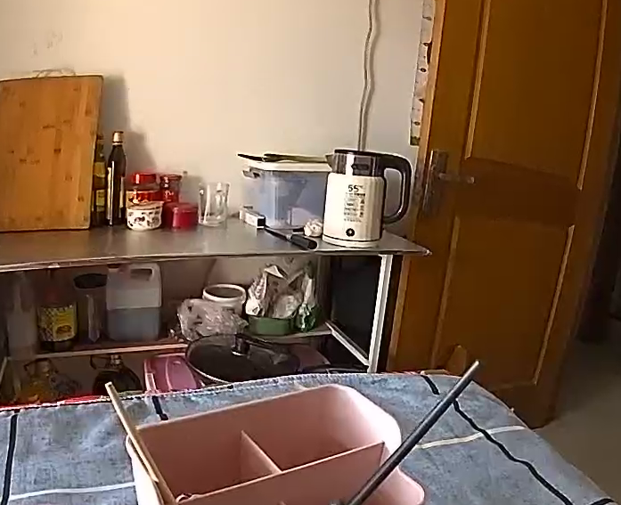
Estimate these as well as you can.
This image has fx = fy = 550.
[INFO] the kettle at <365, 197> camera range: 4.4 ft
[INFO] range offset the point at <492, 158> behind the table stand metal shelves at <183, 246>: 0.9 ft
[INFO] the cutting board at <44, 152> depth estimate: 4.5 ft
[INFO] the wooden door at <512, 139> depth estimate: 5.2 ft
[INFO] the wooden door at <512, 139> to the cutting board at <44, 152> straight line: 4.4 ft
[INFO] distance from camera to the point at <161, 385>: 4.6 ft
[INFO] range to the point at <35, 37>: 4.5 ft
[INFO] the point at <118, 115> distance from viewpoint: 4.9 ft
